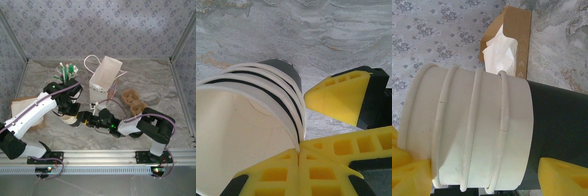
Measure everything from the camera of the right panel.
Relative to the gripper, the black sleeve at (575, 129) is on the right.
